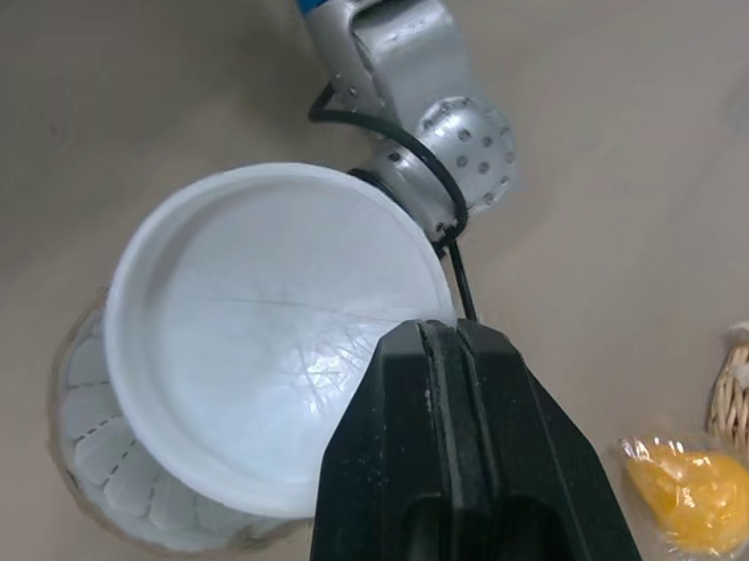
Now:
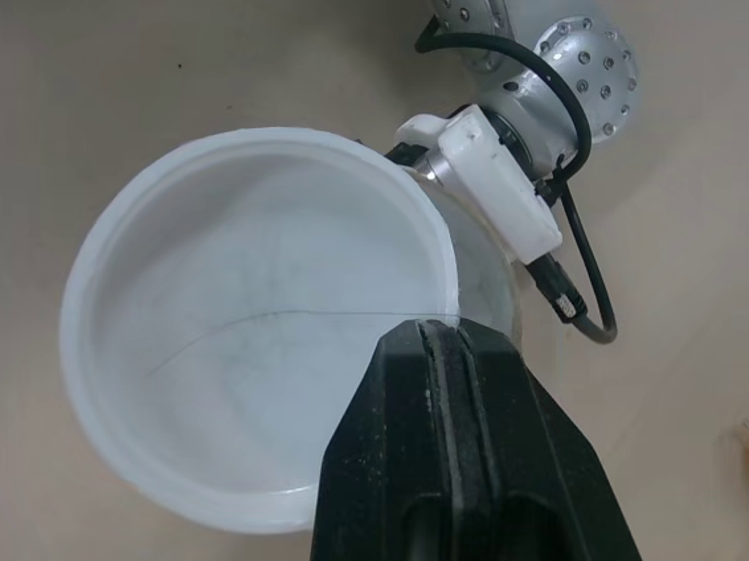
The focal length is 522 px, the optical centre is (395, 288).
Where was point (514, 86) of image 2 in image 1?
[397, 157]
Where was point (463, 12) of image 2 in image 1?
[352, 90]
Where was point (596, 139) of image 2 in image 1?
[476, 208]
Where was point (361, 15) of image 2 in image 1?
[259, 81]
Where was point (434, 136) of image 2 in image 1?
hidden
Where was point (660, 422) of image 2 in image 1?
hidden
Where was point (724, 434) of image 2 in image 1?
[603, 455]
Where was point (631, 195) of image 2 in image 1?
[516, 244]
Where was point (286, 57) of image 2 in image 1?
[183, 121]
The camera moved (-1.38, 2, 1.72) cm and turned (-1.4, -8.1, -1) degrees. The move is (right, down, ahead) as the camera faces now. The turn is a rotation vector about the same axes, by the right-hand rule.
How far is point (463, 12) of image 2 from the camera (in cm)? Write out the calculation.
Match in image 1: (352, 90)
Lens distortion: small
Without the rotation = (352, 90) rotated by (1.4, 8.1, 1) degrees = (429, 75)
Disparity in y = 75 − 12 = 63 px
Pixels from centre = 75 − 288 = -213 px
Depth = (focal length × move down − pixels from centre × move ahead) / disparity = (522 × 2 − (-213) × 1.72) / 63 = (1044 − (-366.36)) / 63 = 1410.36 / 63 = 22.4 cm
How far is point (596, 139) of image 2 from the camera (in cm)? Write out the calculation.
Match in image 1: (476, 208)
Lens distortion: small
Without the rotation = (476, 208) rotated by (1.4, 8.1, 1) degrees = (556, 194)
Disparity in y = 194 − 139 = 55 px
Pixels from centre = 194 − 288 = -94 px
Depth = (focal length × move down − pixels from centre × move ahead) / disparity = (522 × 2 − (-94) × 1.72) / 55 = (1044 − (-161.68)) / 55 = 1205.68 / 55 = 21.9 cm
